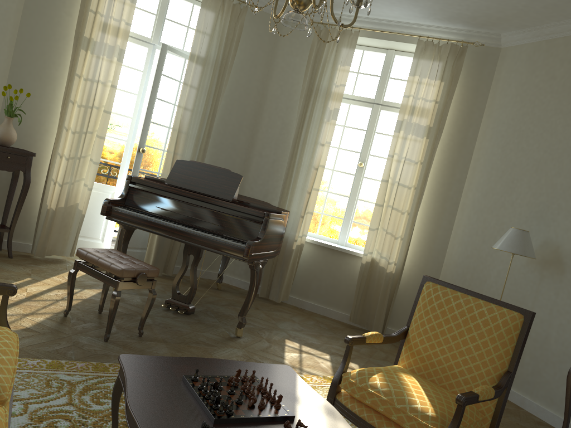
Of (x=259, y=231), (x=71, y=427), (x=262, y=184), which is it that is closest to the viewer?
(x=71, y=427)

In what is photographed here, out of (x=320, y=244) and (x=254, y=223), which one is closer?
(x=254, y=223)

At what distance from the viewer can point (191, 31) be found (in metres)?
6.21

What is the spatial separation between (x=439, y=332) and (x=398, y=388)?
1.70 feet

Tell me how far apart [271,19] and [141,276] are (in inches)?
160

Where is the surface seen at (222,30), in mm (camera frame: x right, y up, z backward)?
(-755, 2191, -5897)

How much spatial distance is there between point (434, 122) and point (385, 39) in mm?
1222

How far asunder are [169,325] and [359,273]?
7.79ft

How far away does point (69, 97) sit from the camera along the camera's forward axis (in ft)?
17.5

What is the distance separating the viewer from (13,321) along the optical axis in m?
3.53

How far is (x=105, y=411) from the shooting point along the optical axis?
2640 millimetres

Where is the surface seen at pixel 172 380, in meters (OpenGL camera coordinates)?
(-0.48, -0.70, -2.08)

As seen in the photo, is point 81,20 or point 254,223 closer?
point 254,223

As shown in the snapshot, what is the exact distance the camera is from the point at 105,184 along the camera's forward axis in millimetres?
6039

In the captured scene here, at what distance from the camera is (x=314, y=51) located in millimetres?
5981

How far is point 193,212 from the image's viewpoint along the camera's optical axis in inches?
176

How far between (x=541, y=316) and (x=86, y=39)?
531 centimetres

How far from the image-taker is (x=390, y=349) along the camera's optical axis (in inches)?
207

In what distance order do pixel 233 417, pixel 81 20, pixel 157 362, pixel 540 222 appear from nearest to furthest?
pixel 233 417
pixel 157 362
pixel 540 222
pixel 81 20

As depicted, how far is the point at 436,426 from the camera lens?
7.28 feet

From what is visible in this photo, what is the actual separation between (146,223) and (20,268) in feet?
5.00

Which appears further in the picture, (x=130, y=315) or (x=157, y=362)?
(x=130, y=315)

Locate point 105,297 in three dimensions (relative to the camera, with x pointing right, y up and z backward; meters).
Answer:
(-1.50, -0.70, -4.12)
